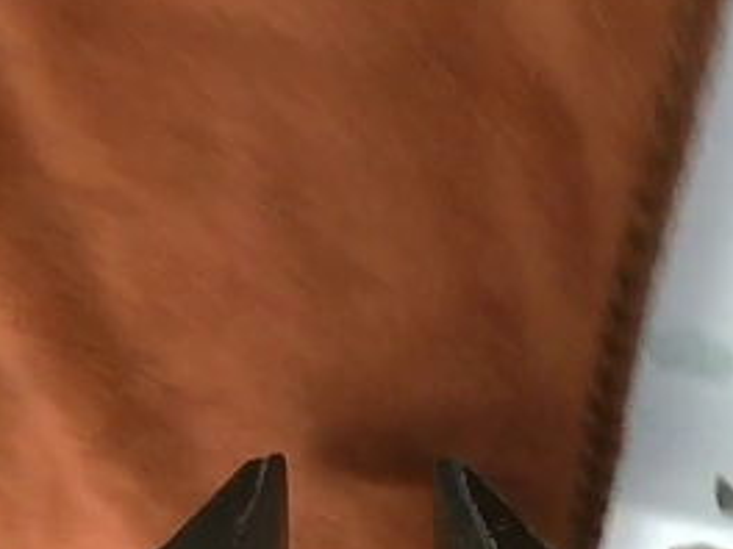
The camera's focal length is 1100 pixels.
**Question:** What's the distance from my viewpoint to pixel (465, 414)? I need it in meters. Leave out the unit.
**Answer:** 0.147

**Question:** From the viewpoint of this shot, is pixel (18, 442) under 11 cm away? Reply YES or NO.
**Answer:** NO.

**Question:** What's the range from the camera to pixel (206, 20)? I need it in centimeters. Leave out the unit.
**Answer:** 13.1

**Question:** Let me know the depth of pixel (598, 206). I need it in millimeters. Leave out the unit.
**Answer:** 128

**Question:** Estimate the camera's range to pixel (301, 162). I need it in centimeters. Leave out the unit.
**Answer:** 13.6

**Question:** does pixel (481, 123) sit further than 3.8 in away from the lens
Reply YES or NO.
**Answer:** YES.

